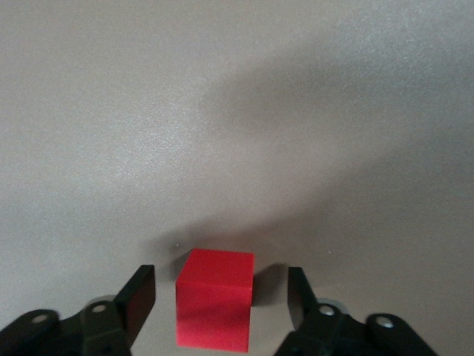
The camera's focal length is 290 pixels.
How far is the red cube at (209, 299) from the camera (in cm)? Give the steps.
Actual size ~ 3.7 cm
Opposite edges: (176, 297), (251, 302)
Apparent size = sqrt((251 - 176)**2 + (302 - 297)**2) = 75 px
Distance = focal length * actual size / apparent size = 290 * 3.7 / 75 = 14.3 cm
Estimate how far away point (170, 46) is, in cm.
14.4
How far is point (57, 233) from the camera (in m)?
0.17
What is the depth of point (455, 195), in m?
0.14
